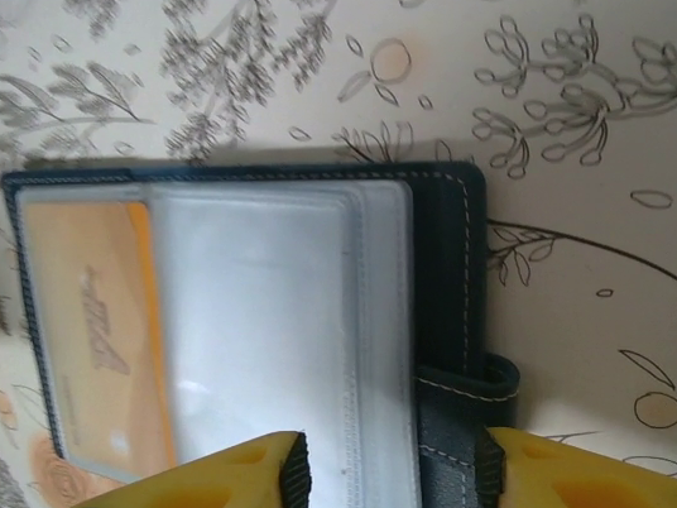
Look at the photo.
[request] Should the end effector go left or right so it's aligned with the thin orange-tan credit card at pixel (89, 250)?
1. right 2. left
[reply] 2
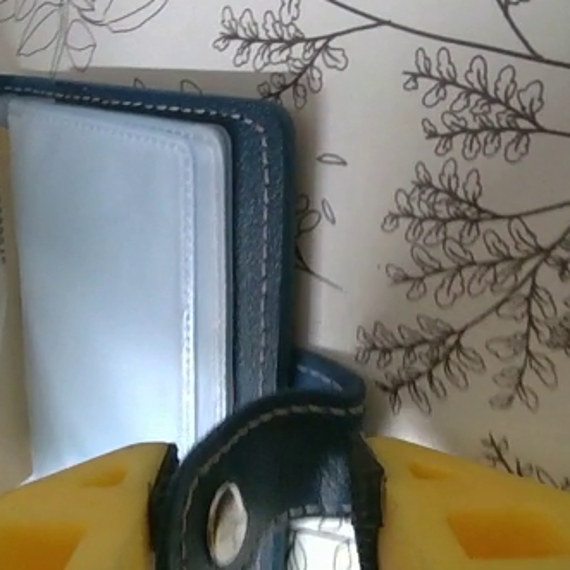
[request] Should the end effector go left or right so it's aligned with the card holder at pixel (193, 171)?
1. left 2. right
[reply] 1
